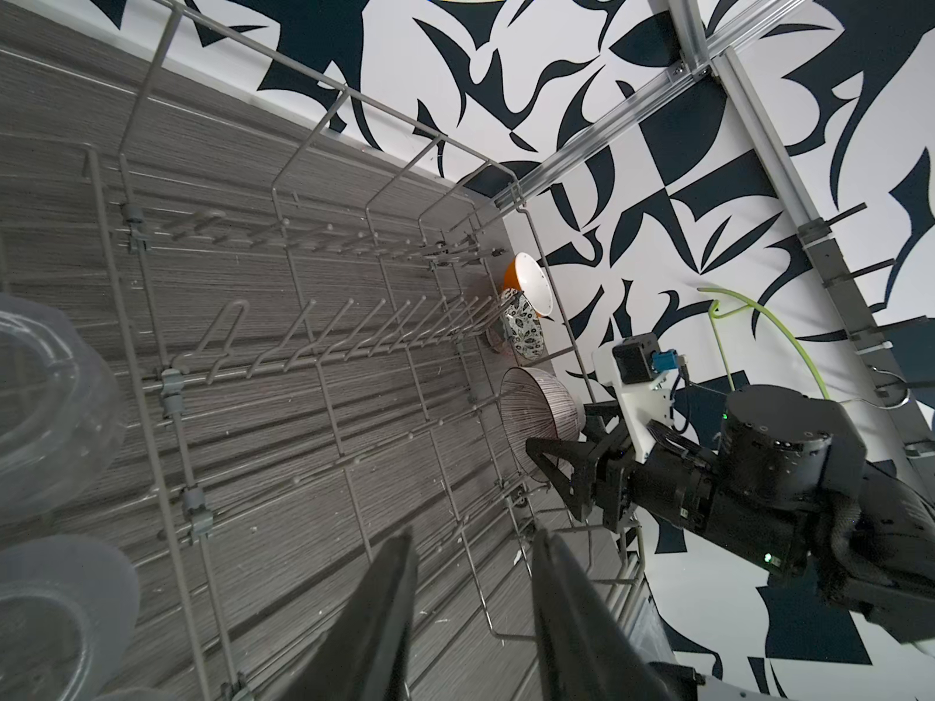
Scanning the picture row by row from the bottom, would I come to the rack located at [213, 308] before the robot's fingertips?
No.
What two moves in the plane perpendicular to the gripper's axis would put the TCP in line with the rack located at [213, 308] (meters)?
0.212 meters to the left / 0.039 meters down.
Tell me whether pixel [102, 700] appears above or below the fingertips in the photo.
Below.
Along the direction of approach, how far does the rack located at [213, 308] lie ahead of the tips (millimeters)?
239 millimeters.
